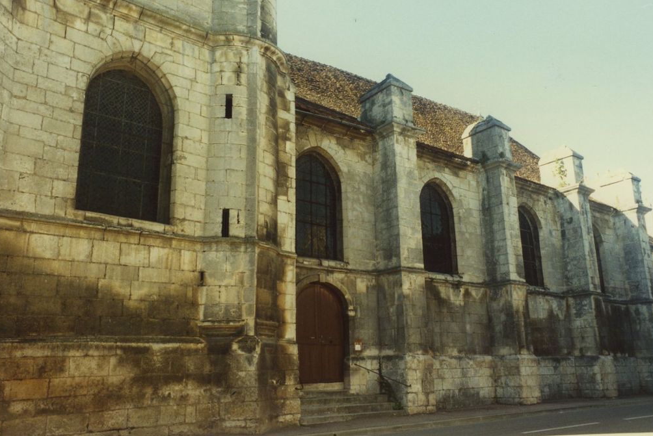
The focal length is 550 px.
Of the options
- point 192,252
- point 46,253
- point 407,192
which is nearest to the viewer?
point 46,253

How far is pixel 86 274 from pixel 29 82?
10.5 ft

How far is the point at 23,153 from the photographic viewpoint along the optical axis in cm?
849

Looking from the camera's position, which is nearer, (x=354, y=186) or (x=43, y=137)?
(x=43, y=137)

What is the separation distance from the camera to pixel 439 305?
613 inches

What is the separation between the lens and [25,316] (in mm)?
8041

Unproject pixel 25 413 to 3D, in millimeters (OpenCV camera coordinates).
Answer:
(-4198, 2726, 7674)

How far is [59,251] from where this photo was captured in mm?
8539

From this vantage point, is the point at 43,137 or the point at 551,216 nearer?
the point at 43,137

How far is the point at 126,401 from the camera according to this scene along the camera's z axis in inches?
337

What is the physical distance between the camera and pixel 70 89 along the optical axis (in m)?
9.24

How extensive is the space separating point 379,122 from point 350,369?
6798mm

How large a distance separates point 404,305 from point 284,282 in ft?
13.5

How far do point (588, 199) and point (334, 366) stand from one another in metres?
12.8

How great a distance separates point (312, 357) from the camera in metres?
13.2

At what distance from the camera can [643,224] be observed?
23039 mm

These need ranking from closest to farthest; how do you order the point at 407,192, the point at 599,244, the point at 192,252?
the point at 192,252
the point at 407,192
the point at 599,244

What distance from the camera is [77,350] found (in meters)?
8.27

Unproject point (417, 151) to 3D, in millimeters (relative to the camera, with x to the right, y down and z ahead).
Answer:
(2716, -1972, 16355)

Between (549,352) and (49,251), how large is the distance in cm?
1570

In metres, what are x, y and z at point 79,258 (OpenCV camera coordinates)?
(-3.91, 0.65, 8.72)

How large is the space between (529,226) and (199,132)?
13.6 m
